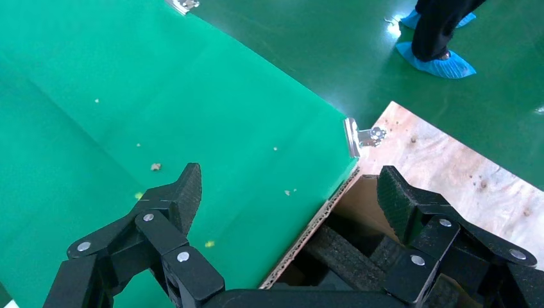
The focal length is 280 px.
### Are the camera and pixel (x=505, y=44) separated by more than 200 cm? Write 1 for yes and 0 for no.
0

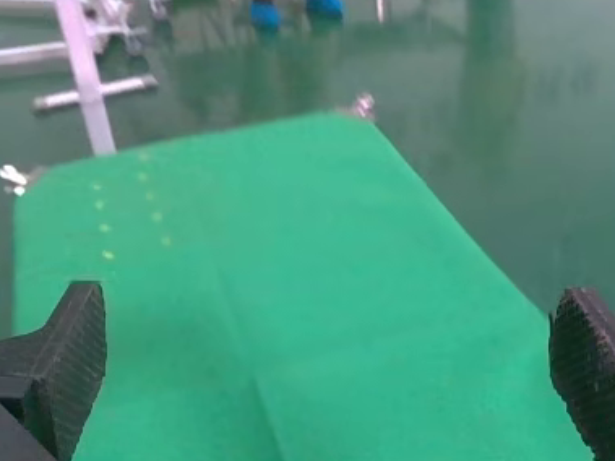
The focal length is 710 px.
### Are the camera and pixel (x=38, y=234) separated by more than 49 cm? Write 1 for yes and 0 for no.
1

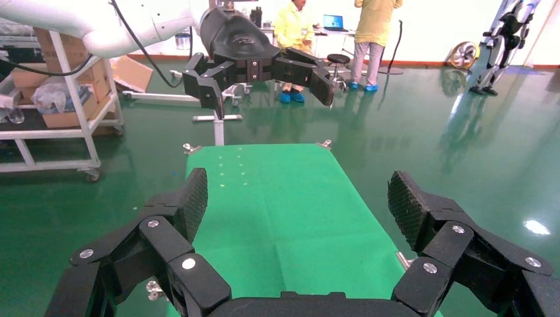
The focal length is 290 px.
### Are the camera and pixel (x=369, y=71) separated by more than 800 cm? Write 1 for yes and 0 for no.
0

